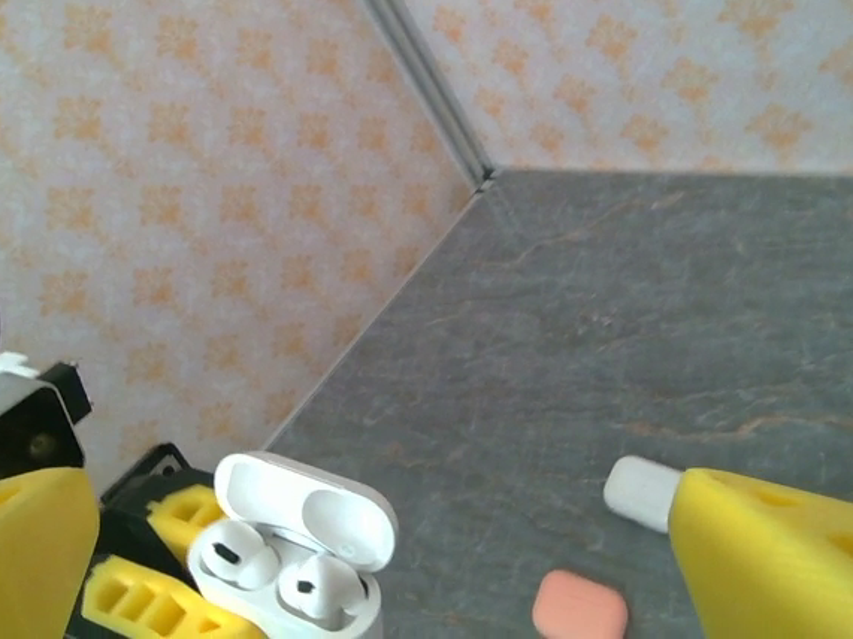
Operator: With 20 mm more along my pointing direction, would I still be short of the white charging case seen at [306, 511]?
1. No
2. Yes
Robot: 2.
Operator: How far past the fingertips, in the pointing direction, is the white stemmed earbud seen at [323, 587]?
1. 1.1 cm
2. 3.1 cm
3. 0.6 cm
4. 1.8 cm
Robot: 2.
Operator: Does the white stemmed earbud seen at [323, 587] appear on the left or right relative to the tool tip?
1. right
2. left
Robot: 2.
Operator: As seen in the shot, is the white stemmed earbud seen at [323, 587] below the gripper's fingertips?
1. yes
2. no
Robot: 1.
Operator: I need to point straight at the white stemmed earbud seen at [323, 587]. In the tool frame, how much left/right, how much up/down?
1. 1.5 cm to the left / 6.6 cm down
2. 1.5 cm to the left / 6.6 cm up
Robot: 1.
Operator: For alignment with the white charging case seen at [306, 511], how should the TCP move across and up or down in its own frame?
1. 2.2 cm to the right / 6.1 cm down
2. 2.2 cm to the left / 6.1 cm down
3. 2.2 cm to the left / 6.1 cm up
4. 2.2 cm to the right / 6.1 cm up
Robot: 2.
